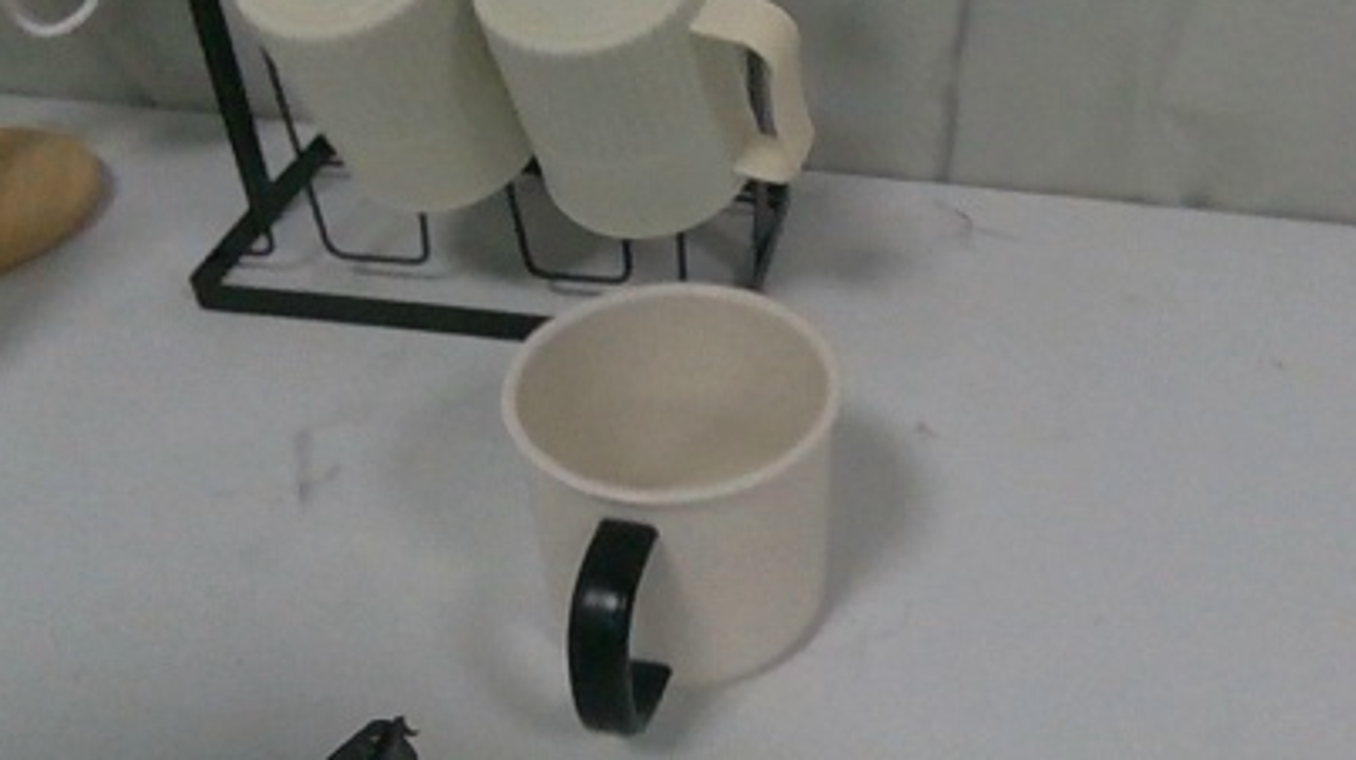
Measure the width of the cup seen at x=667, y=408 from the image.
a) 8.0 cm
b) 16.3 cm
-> a) 8.0 cm
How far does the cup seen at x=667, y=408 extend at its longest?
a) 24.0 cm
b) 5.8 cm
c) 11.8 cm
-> c) 11.8 cm
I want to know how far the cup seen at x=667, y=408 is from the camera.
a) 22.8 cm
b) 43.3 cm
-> b) 43.3 cm
